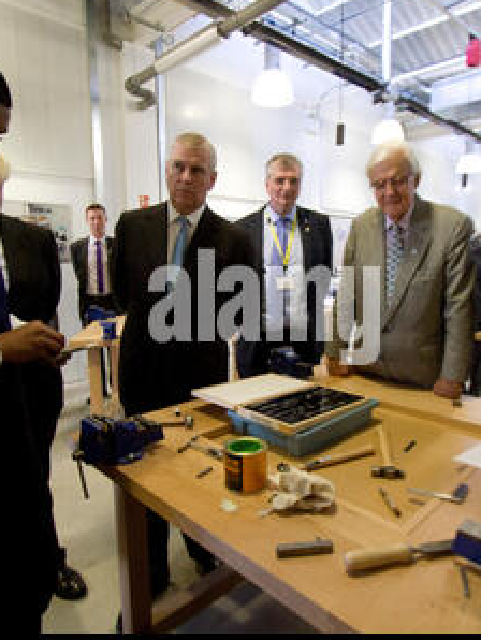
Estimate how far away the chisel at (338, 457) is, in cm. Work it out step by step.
Edge pixels: (301, 468), (375, 449)
Actual size ≈ 18.4 cm
Size in pixels = sqrt((375 - 301)^2 + (468 - 449)^2) = 76 px
Focal length ≈ 420 px
Distance = focal length * actual size / size in pixels = 420 * 18.4 / 76 = 101.7 cm
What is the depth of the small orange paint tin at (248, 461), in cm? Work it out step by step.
Edge pixels: (245, 436), (245, 494)
Actual size ≈ 11.9 cm
Size in pixels = 494 - 436 = 58 px
Distance = focal length * actual size / size in pixels = 420 * 11.9 / 58 = 86.2 cm
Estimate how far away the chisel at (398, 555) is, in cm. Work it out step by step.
Edge pixels: (344, 565), (452, 543)
Actual size ≈ 17.2 cm
Size in pixels = sqrt((452 - 344)^2 + (565 - 543)^2) = 110 px
Distance = focal length * actual size / size in pixels = 420 * 17.2 / 110 = 65.7 cm
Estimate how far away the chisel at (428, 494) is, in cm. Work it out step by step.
Edge pixels: (408, 492), (469, 487)
Actual size ≈ 12.4 cm
Size in pixels = sqrt((469 - 408)^2 + (492 - 487)^2) = 61 px
Distance = focal length * actual size / size in pixels = 420 * 12.4 / 61 = 85.4 cm
